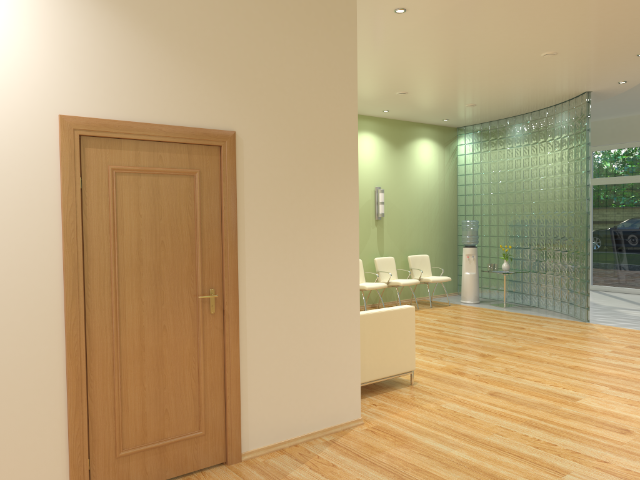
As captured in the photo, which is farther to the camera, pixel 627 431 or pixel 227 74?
pixel 627 431

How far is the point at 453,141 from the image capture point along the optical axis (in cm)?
1101

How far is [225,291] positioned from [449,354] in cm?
367

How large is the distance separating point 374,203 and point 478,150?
251 cm

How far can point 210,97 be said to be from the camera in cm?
341

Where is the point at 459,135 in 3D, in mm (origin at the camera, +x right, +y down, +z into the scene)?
(2776, -2080, 11014)

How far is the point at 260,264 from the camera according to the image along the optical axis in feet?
12.0

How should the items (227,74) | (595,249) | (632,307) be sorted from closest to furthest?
(227,74), (632,307), (595,249)

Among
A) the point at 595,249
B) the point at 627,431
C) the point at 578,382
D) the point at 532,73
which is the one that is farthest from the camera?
the point at 595,249

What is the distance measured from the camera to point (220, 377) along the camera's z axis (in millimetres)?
3503

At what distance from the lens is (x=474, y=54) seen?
6106mm

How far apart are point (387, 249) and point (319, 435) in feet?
20.6

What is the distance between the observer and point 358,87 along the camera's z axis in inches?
297

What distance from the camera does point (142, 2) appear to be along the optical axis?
3146 millimetres

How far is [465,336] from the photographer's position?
7262mm

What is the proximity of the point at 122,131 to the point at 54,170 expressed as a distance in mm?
420

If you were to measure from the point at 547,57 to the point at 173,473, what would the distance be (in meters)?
5.61

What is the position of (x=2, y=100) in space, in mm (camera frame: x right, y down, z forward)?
(-1569, -688, 2741)

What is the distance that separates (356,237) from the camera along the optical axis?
414 cm

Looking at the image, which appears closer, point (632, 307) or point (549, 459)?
point (549, 459)

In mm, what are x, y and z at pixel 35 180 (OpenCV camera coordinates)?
(-1457, -305, 2836)

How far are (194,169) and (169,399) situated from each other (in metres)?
1.39

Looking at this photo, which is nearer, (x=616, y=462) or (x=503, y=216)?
(x=616, y=462)
